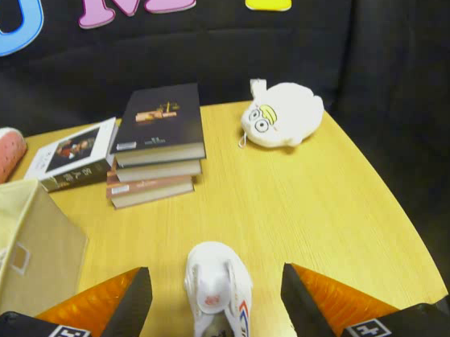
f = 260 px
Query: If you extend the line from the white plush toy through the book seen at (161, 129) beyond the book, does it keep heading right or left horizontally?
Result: Left
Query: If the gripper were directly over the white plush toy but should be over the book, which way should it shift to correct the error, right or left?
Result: Left
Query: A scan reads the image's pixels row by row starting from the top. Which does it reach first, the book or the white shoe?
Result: The book
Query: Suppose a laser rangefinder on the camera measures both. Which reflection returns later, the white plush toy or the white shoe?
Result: The white plush toy
